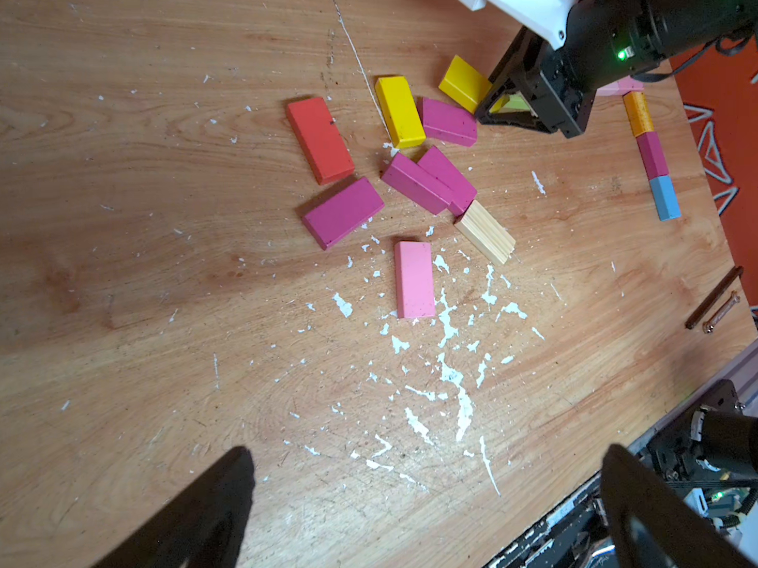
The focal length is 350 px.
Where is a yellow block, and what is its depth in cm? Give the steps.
Location: (395, 97)
Opposite edges: (388, 77), (411, 146)
Size in pixels = sqrt((411 - 388)^2 + (146 - 77)^2) = 73 px
Actual size ≈ 6.1 cm
Distance from the camera = focal length * actual size / size in pixels = 350 * 6.1 / 73 = 29.2 cm
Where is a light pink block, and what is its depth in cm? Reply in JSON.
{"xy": [412, 254], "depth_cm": 29.2}
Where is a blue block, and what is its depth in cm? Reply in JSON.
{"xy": [661, 185], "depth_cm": 47.3}
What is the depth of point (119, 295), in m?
0.213
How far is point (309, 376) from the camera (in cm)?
25.3
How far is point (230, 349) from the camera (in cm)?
23.4
